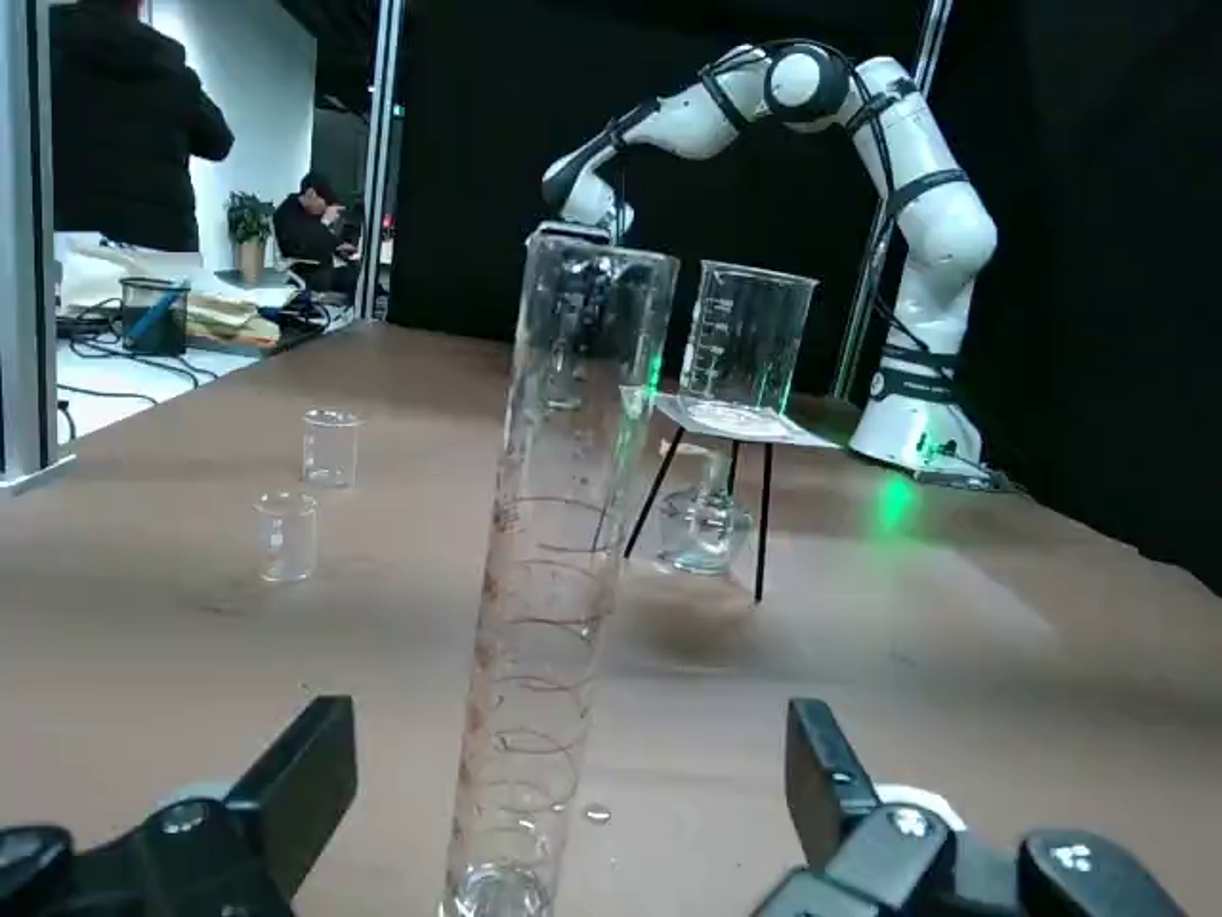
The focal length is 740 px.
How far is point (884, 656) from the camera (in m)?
0.530
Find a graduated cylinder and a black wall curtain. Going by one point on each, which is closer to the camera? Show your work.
Graduated cylinder: at (545, 612), depth ≈ 16.6 cm
Black wall curtain: at (575, 115), depth ≈ 157.4 cm
Comparison: 16.6 < 157.4
Answer: graduated cylinder
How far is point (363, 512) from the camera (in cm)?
61.6
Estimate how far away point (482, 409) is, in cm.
103.9
